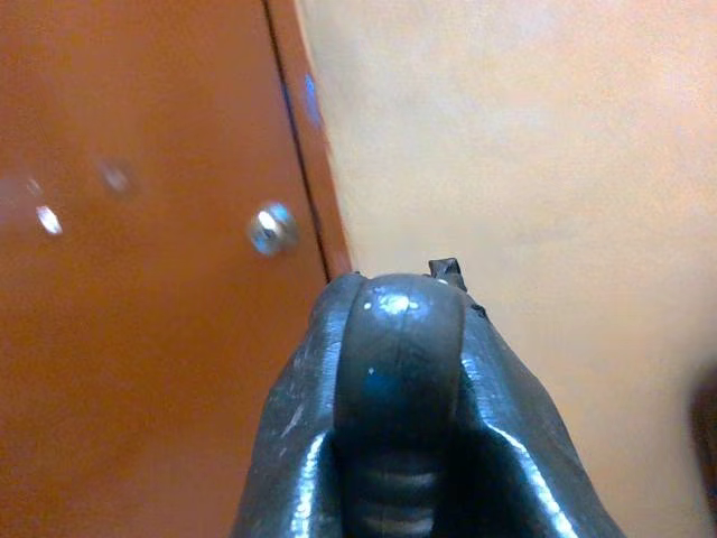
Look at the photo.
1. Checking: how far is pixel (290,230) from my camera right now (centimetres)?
61.7 centimetres
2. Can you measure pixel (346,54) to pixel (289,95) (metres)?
0.088 metres
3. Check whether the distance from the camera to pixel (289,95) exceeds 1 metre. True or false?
false
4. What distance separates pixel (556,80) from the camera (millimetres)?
519 millimetres
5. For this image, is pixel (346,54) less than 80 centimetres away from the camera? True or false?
true
